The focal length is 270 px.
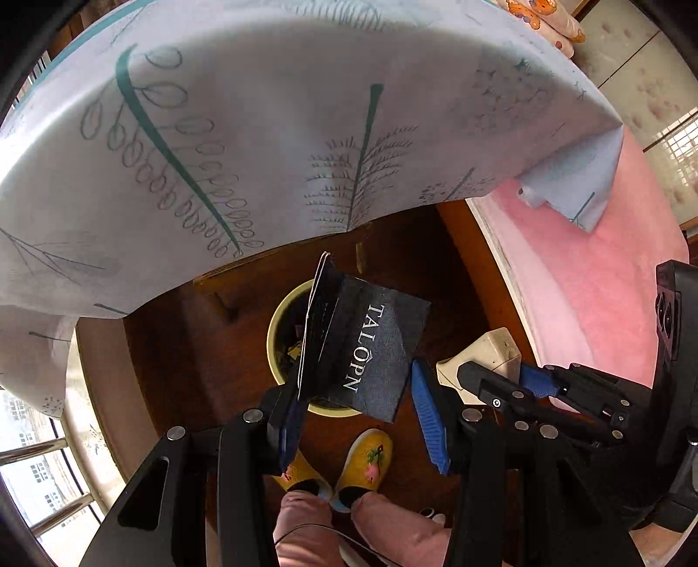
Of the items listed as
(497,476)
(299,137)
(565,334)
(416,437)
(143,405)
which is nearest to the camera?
(497,476)

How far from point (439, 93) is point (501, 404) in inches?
5.65

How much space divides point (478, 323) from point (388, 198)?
65.7cm

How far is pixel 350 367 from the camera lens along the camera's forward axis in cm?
10.9

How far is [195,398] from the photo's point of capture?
0.56 m

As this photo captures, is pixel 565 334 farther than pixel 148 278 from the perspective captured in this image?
Yes

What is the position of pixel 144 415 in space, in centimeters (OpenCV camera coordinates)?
(-50.6, 27.5, 43.2)

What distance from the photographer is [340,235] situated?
543 mm

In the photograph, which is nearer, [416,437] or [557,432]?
[557,432]

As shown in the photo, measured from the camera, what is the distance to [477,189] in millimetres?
213

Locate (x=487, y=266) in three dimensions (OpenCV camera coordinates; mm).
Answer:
(275, -69, 529)

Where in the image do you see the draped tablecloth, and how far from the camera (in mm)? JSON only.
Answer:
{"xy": [262, 131], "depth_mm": 81}

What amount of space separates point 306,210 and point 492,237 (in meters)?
0.44

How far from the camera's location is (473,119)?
0.363ft

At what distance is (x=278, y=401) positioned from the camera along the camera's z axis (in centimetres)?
8.4

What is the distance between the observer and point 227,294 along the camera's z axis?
0.63 meters

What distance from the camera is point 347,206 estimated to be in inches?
6.62

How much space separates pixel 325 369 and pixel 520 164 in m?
0.22
